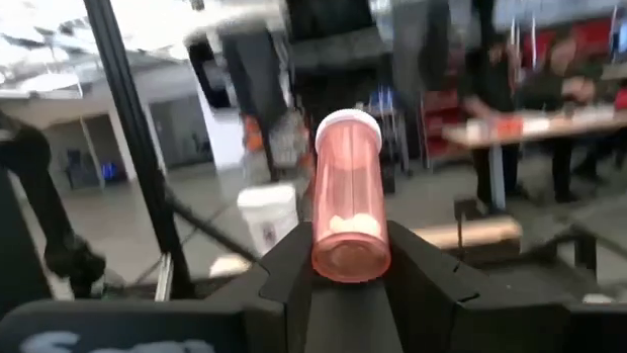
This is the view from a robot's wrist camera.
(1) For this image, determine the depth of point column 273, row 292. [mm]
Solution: 60 millimetres
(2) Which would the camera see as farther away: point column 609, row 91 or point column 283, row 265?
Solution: Point column 609, row 91
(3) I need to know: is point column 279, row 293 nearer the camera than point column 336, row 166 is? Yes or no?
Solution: Yes
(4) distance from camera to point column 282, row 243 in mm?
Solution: 86 millimetres
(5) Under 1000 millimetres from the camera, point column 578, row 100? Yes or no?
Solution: No
